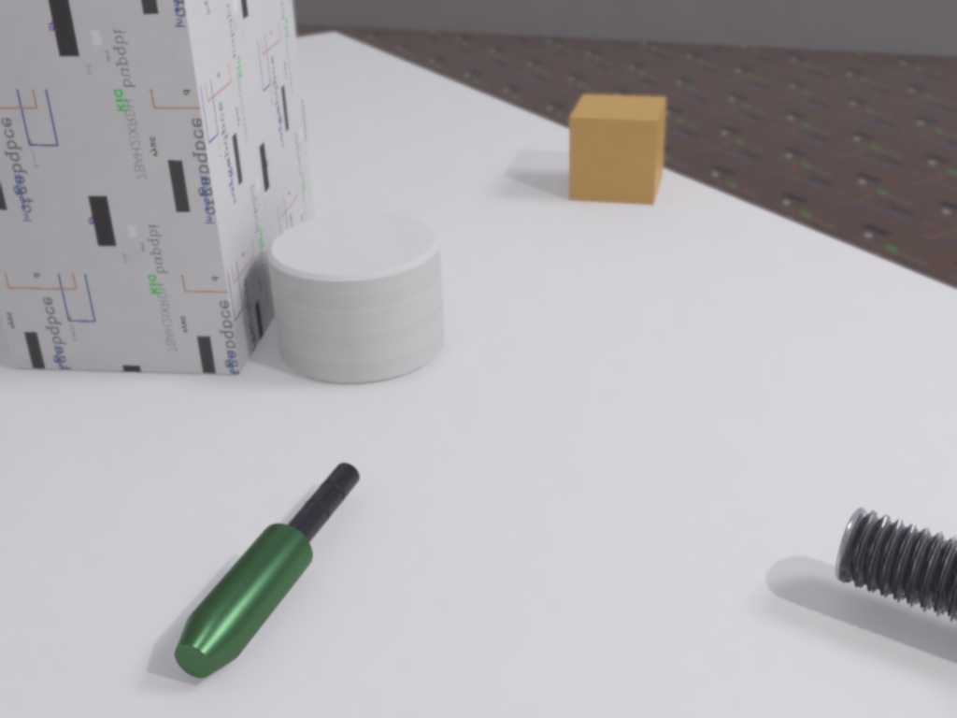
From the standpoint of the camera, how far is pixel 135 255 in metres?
0.31

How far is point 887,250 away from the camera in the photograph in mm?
2025

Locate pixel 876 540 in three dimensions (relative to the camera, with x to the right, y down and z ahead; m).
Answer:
(0.076, 0.035, 0.218)

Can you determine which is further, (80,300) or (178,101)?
(80,300)

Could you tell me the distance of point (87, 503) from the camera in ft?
0.88

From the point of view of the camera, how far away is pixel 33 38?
281 millimetres

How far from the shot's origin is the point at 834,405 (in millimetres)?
297

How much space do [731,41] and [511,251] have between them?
10.740 feet

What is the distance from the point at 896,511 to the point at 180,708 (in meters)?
0.16

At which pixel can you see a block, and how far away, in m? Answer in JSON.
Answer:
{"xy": [616, 149], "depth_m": 0.424}

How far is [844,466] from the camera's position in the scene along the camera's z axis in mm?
272

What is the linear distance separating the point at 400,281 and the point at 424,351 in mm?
25

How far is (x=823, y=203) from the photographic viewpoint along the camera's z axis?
2.24 m

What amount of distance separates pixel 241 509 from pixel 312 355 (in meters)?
0.06

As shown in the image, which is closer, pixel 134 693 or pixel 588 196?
pixel 134 693

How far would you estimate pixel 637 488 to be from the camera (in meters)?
0.27

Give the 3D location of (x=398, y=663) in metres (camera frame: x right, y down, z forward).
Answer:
(-0.015, 0.058, 0.217)

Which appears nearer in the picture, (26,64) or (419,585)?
(419,585)
